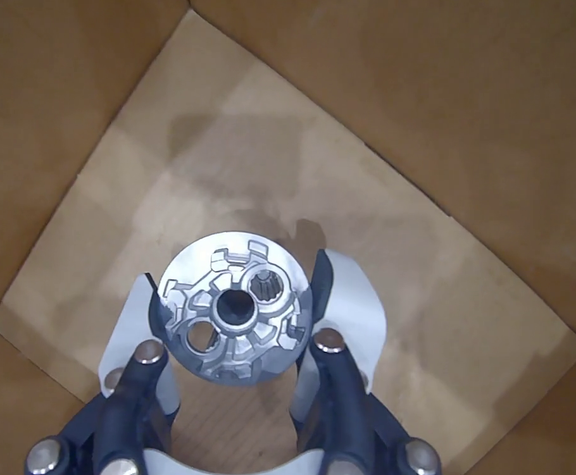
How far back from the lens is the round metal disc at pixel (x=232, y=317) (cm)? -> 10.1
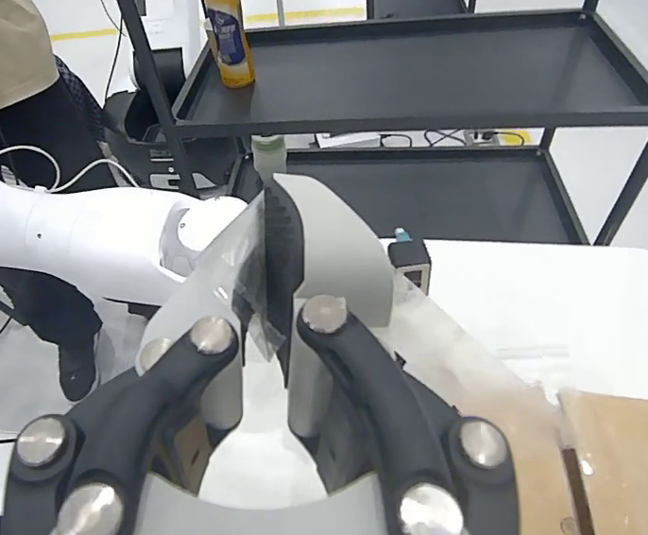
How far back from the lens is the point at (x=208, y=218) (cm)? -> 41.9
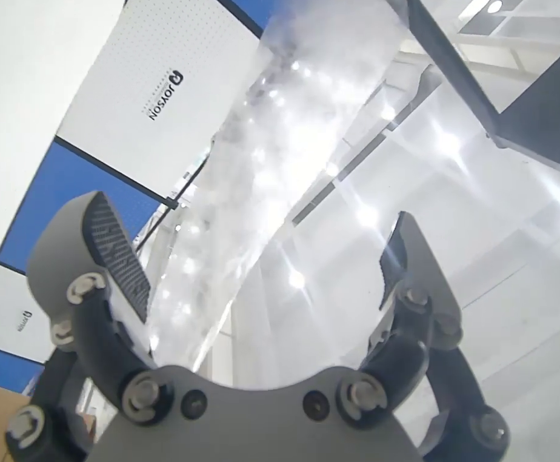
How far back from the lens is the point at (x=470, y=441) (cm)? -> 6.8
